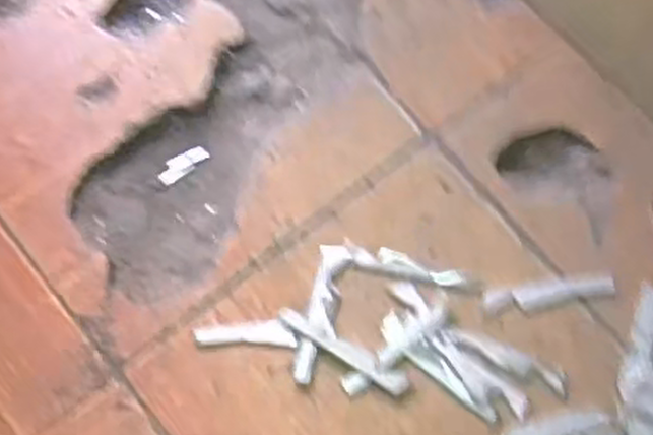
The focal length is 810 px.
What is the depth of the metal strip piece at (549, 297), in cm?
78.6
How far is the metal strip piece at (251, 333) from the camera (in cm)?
77.7
